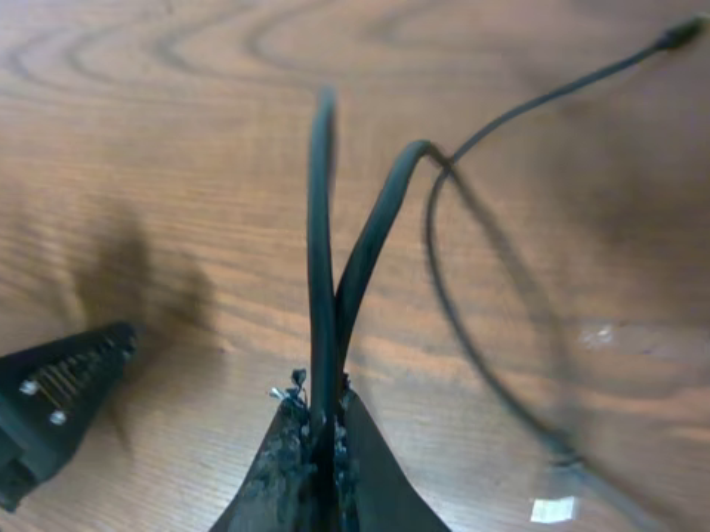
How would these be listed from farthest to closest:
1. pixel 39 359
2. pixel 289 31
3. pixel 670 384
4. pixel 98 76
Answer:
pixel 98 76 → pixel 289 31 → pixel 670 384 → pixel 39 359

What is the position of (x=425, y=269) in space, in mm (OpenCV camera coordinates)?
(44, 2, 310)

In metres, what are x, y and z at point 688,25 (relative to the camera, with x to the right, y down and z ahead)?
(0.202, -0.147, 0.311)

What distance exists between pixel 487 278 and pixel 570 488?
12.0 centimetres

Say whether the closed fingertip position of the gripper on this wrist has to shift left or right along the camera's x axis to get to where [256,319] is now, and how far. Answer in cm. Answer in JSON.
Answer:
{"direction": "left", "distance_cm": 5.9}

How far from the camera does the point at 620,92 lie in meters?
0.311

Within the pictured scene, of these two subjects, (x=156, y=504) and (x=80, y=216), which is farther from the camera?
(x=80, y=216)

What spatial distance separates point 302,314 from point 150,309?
12.3 centimetres

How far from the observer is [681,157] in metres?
0.293

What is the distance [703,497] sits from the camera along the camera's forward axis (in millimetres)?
249

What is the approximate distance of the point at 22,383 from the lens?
22.7 cm

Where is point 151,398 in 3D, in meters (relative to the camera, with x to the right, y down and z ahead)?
(-0.146, 0.095, 0.332)

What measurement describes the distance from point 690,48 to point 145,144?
0.392m

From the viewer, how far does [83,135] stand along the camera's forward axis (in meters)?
0.417

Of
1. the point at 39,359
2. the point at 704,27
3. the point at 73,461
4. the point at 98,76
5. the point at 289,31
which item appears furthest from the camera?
the point at 98,76

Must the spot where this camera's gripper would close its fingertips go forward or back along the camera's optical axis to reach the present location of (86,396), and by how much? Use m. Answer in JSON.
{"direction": "forward", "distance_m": 0.153}

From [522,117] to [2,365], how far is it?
0.335m

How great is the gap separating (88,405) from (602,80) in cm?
36.3

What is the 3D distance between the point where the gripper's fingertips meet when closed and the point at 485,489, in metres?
0.213

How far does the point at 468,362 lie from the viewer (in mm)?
290

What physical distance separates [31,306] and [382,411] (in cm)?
30.7

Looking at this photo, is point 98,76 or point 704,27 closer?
point 704,27

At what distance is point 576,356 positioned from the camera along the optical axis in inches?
10.94

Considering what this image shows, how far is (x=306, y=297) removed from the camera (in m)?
0.325

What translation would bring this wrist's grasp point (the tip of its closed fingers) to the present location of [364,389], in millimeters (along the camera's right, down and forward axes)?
(15, 42, 205)

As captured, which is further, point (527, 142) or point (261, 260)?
point (261, 260)

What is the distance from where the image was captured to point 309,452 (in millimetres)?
75
